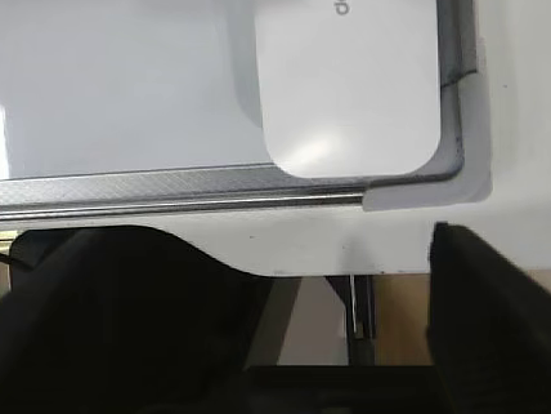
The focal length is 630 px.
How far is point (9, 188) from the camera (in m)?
0.264
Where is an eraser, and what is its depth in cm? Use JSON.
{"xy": [354, 16], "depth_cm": 20.6}
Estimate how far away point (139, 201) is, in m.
0.256
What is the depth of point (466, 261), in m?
0.101
